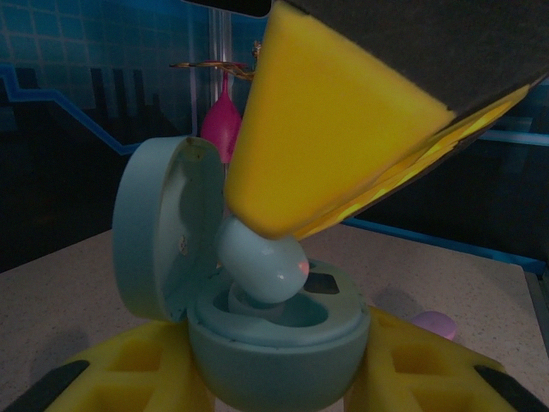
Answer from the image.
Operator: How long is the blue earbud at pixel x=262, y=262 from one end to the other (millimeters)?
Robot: 19 mm.
